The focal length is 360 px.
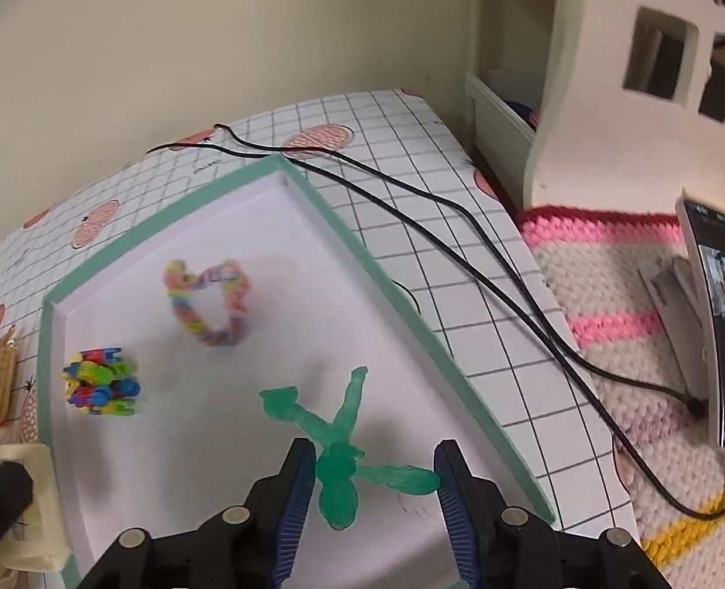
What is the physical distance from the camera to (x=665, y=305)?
0.19 metres

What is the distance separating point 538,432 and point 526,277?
0.10m

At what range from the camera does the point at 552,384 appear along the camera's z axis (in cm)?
16.3

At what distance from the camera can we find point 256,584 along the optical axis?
0.06 m

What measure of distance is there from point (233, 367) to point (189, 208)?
0.14m

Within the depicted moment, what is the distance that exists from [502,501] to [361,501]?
3.22 inches

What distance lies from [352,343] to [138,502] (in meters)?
0.15

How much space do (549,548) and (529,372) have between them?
0.12 meters

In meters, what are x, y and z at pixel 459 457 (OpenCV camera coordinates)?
(0.030, 0.048, 0.097)

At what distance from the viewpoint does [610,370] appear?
0.555 feet

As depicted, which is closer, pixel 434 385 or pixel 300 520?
pixel 300 520

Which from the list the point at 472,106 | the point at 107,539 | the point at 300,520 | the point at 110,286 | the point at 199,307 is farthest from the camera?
the point at 472,106

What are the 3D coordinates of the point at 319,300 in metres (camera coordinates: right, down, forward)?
(-0.025, 0.003, 0.206)

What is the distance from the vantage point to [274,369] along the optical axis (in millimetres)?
182

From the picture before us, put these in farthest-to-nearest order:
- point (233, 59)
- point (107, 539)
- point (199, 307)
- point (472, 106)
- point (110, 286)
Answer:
point (472, 106) > point (233, 59) > point (110, 286) > point (199, 307) > point (107, 539)

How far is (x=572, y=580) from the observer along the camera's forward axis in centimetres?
5.1

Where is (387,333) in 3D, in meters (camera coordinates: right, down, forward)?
(0.013, 0.020, 0.189)

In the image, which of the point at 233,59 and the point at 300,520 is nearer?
the point at 300,520

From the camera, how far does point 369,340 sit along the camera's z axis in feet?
0.61

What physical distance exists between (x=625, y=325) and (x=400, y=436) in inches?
6.49

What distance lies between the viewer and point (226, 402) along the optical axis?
17.3 cm

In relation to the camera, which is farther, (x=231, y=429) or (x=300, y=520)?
(x=231, y=429)

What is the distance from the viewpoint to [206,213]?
0.26m
